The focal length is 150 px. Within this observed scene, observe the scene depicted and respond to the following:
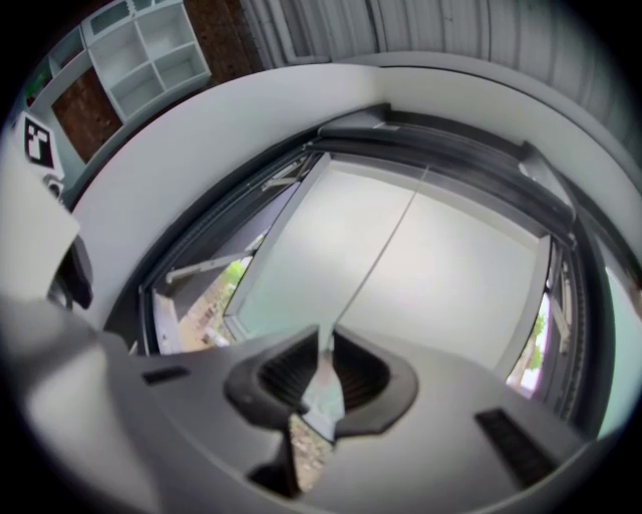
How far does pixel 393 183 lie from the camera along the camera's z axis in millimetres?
430

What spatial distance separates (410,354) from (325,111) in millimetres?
882

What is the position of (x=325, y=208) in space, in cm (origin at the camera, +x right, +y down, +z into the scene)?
(0.7, -14.8, 50.9)

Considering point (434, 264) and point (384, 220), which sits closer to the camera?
point (434, 264)

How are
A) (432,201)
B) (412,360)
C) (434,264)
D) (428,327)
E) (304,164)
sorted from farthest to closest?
1. (304,164)
2. (432,201)
3. (434,264)
4. (428,327)
5. (412,360)

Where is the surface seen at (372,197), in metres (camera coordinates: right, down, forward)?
(0.155, -0.170, 0.449)

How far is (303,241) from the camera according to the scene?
1.659 ft

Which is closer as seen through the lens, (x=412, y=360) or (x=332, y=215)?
(x=412, y=360)

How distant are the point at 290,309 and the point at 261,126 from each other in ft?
1.944

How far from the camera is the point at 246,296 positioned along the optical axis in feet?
1.792

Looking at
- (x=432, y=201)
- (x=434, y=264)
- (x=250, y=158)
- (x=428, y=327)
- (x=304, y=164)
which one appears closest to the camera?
(x=428, y=327)

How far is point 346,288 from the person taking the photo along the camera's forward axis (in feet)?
1.310

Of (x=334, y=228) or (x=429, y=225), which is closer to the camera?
(x=429, y=225)

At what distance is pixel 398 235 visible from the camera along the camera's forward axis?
0.383 meters

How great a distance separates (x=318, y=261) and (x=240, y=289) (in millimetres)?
329

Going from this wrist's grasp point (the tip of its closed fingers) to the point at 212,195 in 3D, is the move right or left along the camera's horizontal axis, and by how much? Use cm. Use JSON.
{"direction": "left", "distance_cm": 30.9}

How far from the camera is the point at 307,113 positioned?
46.7 centimetres

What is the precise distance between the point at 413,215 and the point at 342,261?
24.1 centimetres

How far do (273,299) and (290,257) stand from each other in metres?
0.156

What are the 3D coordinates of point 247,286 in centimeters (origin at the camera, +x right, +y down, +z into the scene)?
(-29.4, 13.6, 54.0)

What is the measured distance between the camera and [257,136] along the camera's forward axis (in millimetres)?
392

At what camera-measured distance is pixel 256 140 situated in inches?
15.68

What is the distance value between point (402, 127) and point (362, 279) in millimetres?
1058

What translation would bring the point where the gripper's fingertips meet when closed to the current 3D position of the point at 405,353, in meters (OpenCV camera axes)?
(0.188, 0.174, 0.166)

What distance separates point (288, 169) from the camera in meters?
0.462

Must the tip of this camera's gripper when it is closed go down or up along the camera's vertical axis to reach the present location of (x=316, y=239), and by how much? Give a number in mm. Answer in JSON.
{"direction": "up", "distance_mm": 92}

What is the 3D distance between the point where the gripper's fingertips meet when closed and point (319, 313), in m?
0.325
